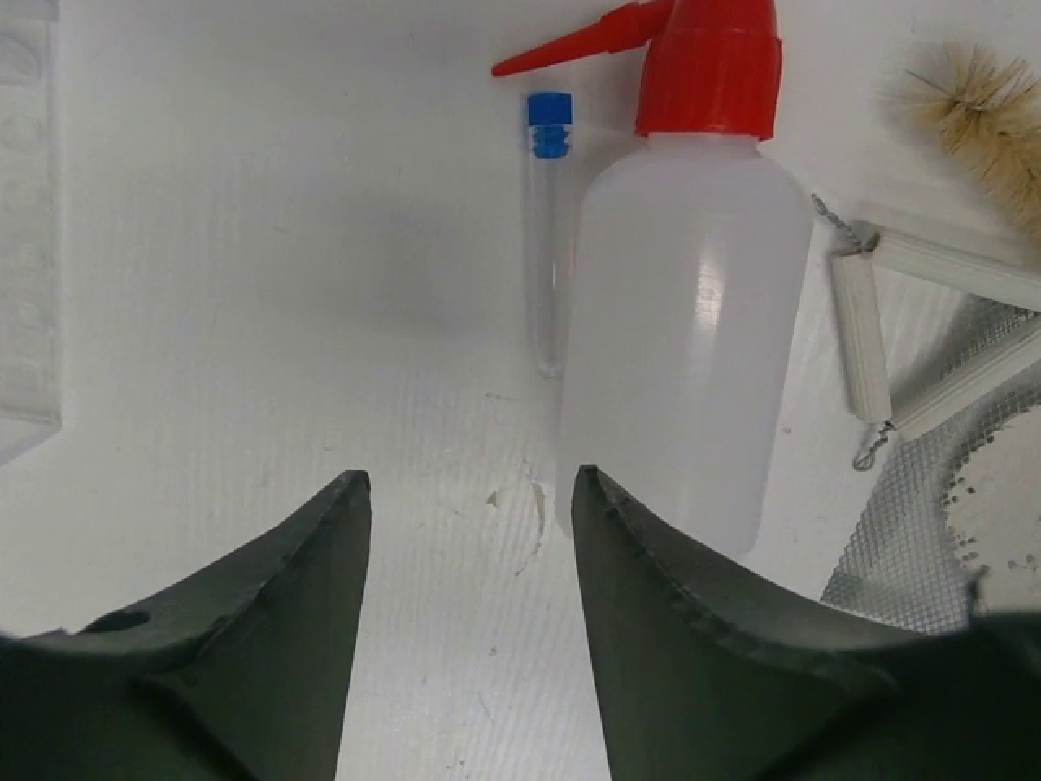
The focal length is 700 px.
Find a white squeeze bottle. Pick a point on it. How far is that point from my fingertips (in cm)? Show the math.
Where the fingertips would meet: pixel (470, 481), depth ≈ 14.9 cm
White squeeze bottle: pixel (692, 248), depth ≈ 17.0 cm
Forward = object depth - fingertip depth = 17.0 - 14.9 = 2.1 cm
Right of the fingertips ≈ 5.4 cm
Down from the fingertips ≈ -5.4 cm
Distance = sqrt(forward^2 + right^2 + down^2) = sqrt(2.1^2 + 5.4^2 + (-5.4)^2) = 7.9 cm
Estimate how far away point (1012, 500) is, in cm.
22.6
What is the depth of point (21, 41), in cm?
20.2
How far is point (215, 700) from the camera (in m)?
0.060
